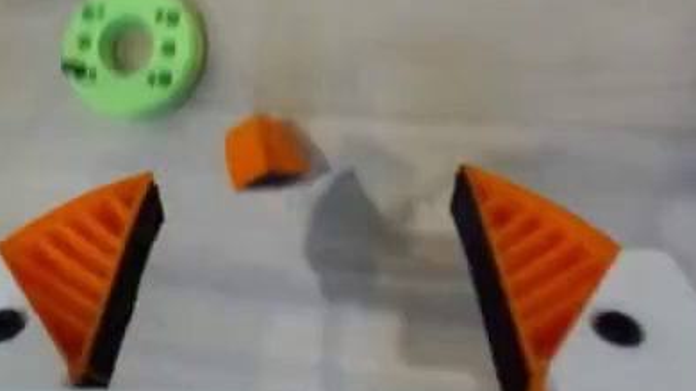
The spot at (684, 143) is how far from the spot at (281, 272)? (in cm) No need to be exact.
23 centimeters

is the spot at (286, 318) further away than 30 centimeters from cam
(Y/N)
Y

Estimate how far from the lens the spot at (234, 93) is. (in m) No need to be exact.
0.39 meters

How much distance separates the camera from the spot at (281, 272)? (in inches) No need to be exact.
15 inches

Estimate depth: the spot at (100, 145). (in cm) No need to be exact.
41 centimeters

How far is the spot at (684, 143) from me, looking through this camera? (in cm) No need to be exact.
36 centimeters

